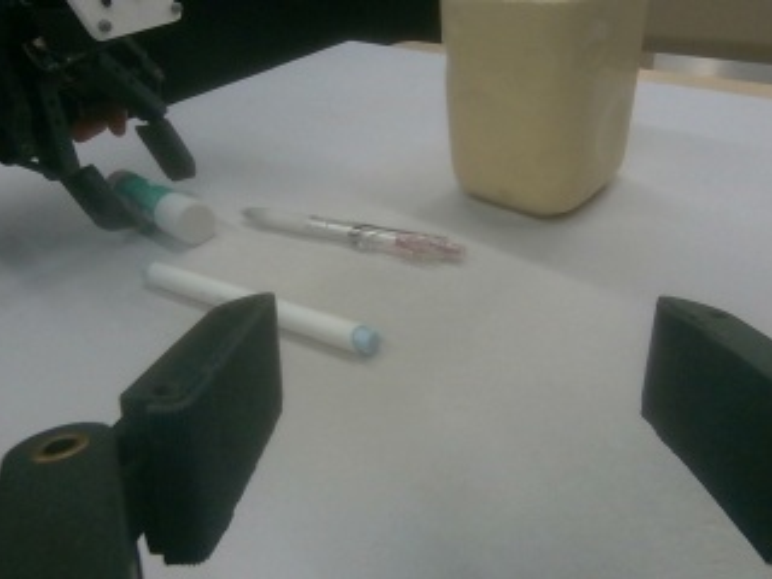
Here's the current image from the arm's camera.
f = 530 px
Which is further into the scene, the white marker @ (326, 329) or the white cap? Use a full sentence.
Answer: For the white marker @ (326, 329) versus the white cap, the deeper object is the white cap.
The white cap — how wide is it in reality? Use a full sentence.
Answer: To grasp the white cap, the gripper must open about 2.2cm.
How big is the white cap along its longest side? Use a full sentence.
Answer: Based on the photo, the length of the white cap is estimated at 3.7cm.
Quick check: how far is the white marker @ (326, 329) from the white cap @ (186, 218)? Use a full sentence.
Answer: In the real scene, the white marker @ (326, 329) and the white cap @ (186, 218) are separated by 13.3cm, point to point.
